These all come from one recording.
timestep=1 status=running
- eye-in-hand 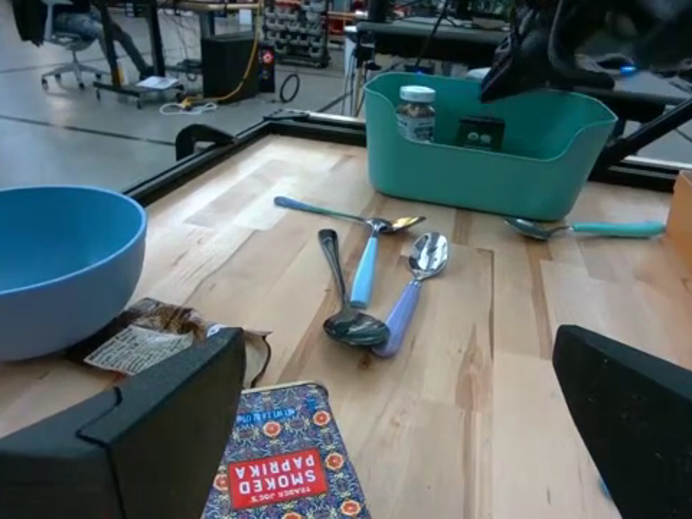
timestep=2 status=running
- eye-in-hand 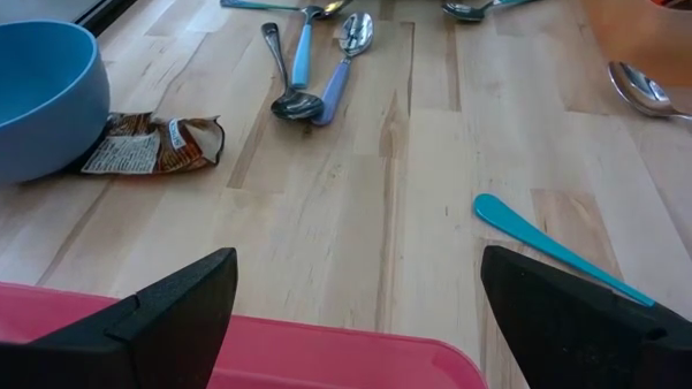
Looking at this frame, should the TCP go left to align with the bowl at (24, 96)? yes
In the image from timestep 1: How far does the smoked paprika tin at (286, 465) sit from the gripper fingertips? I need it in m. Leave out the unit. 0.111
